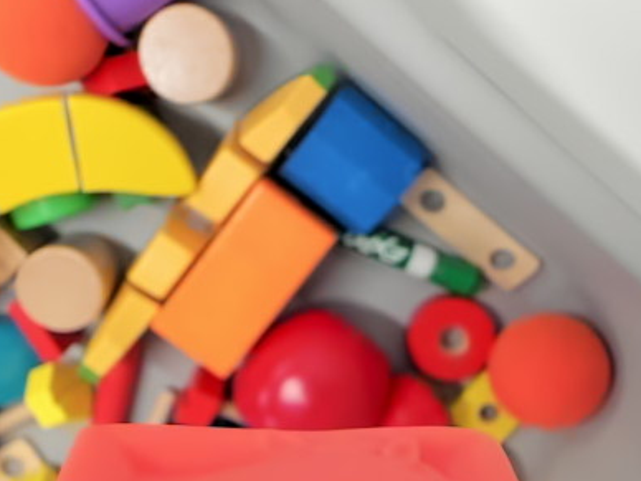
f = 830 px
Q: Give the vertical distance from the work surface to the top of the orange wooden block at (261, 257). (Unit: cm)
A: 5.6 centimetres
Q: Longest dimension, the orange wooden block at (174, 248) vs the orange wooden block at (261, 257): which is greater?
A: the orange wooden block at (261, 257)
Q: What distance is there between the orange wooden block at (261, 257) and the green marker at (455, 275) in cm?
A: 10.5 centimetres
